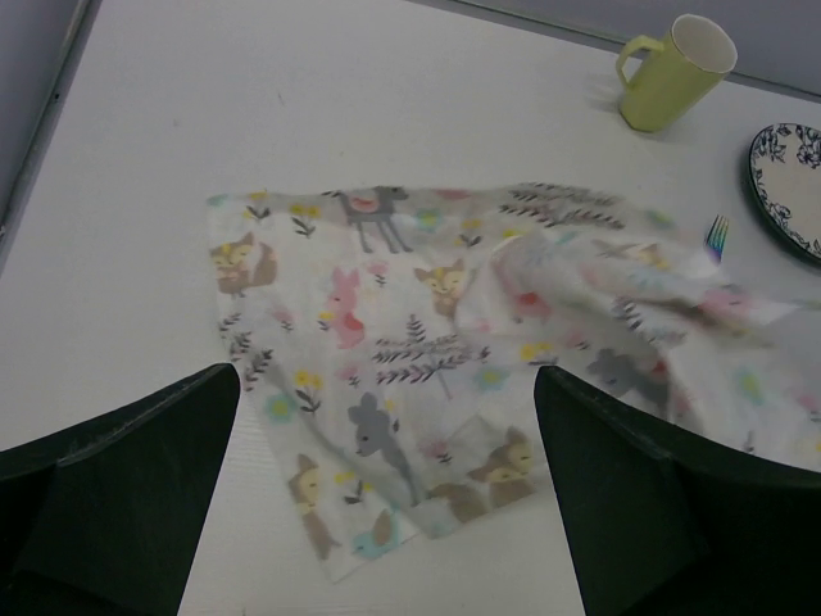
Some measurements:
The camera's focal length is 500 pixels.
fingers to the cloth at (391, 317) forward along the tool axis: 21 centimeters
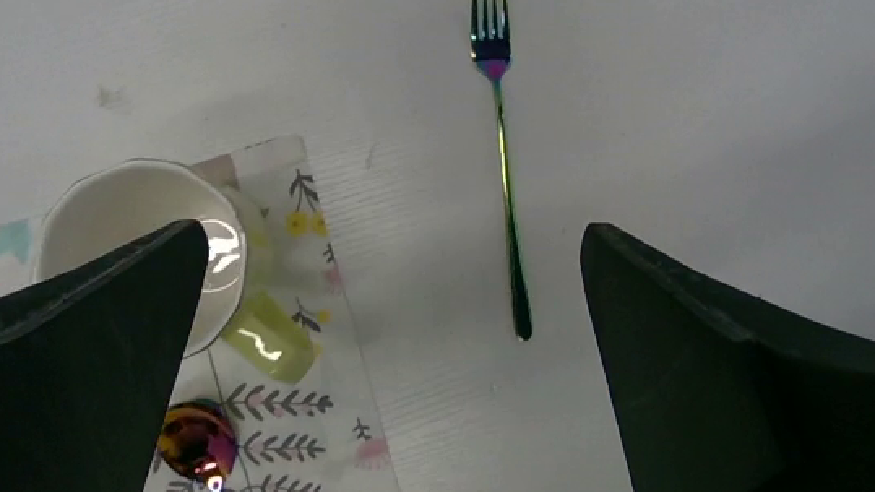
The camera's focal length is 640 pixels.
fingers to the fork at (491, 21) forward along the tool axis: 23 centimeters
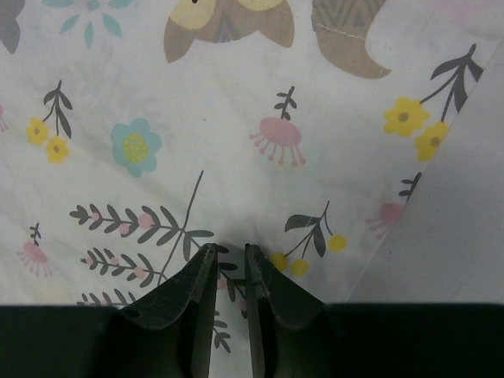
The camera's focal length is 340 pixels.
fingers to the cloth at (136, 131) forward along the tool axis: 4 centimeters
